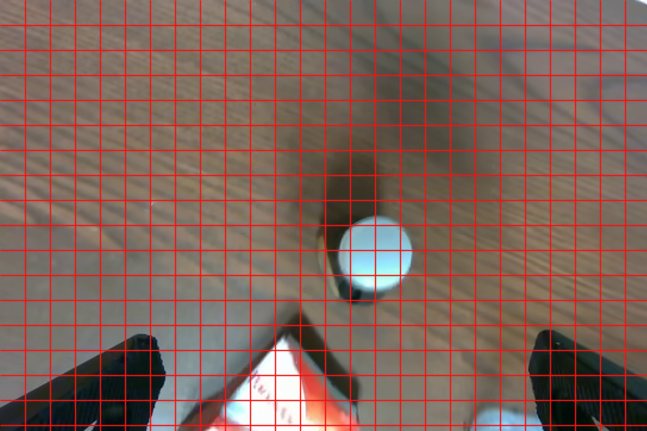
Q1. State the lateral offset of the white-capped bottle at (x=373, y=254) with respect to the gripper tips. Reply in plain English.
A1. Maybe 1.6 centimetres to the right.

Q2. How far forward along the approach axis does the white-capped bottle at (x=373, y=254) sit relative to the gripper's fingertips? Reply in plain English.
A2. Roughly 6.9 centimetres ahead of the tips.

